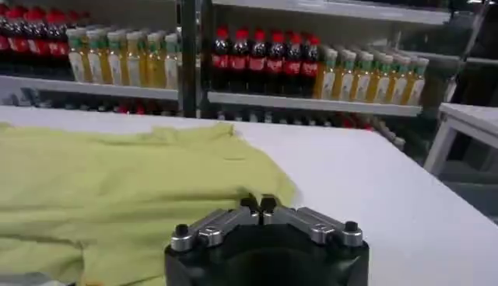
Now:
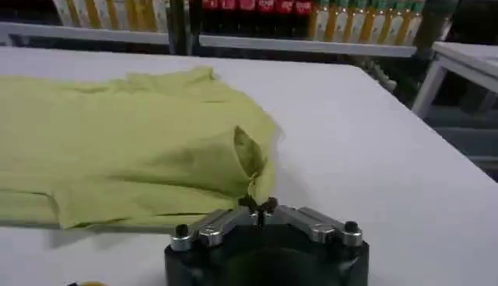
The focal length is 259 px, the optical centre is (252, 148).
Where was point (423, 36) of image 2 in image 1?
[428, 97]
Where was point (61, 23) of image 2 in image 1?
[74, 79]
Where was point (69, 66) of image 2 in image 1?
[76, 127]
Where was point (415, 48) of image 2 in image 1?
[420, 108]
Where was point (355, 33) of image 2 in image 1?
[361, 93]
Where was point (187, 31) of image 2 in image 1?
[197, 88]
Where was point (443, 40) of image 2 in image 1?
[449, 101]
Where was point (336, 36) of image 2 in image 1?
[342, 95]
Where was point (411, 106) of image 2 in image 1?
[423, 164]
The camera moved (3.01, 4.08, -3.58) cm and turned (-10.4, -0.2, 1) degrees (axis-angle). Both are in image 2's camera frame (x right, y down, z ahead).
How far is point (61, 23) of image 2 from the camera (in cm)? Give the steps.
Same point in image 1: (74, 79)
Lens distortion: small
Without the rotation = (74, 79) rotated by (10.4, 0.2, -1) degrees = (62, 29)
Disparity in y = 29 - 23 = 6 px, too small to triangulate
Depth by eye ≈ 98.0 cm
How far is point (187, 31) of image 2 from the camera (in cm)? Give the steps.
Same point in image 1: (197, 88)
Lens distortion: small
Without the rotation = (197, 88) rotated by (10.4, 0.2, -1) degrees = (193, 37)
Disparity in x = 193 - 187 = 6 px, too small to triangulate
Depth by eye ≈ 91.9 cm
